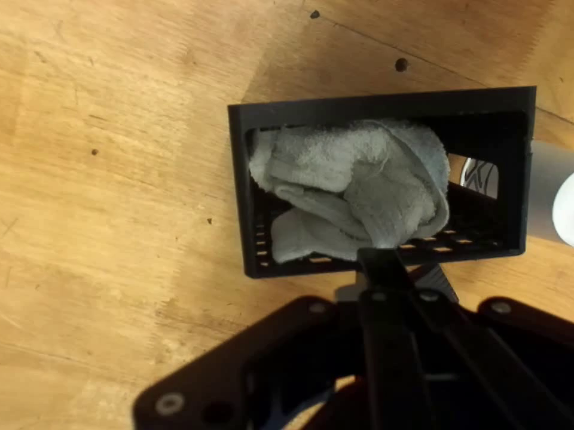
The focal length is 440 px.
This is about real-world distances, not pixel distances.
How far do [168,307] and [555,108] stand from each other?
0.331 meters

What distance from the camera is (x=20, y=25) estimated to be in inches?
11.42

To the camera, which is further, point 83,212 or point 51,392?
point 51,392

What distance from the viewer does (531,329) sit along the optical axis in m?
0.109

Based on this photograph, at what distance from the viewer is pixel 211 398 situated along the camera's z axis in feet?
0.285

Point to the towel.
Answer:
[357, 179]

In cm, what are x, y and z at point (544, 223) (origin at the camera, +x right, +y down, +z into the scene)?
(15.0, 0.5, 25.2)

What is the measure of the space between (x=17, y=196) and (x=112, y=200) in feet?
0.212

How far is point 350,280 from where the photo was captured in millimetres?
347

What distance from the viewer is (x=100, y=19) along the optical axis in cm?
29.2

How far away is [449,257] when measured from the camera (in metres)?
0.205

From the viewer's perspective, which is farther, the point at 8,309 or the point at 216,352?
the point at 8,309

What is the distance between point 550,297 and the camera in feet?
1.192

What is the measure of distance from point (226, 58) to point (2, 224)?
19.9 cm

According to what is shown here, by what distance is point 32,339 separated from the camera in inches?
13.46

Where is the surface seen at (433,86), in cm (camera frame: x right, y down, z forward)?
(10.6, -9.3, 31.6)

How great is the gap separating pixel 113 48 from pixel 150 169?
0.084 meters

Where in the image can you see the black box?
(381, 102)

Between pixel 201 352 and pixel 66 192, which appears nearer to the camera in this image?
pixel 66 192
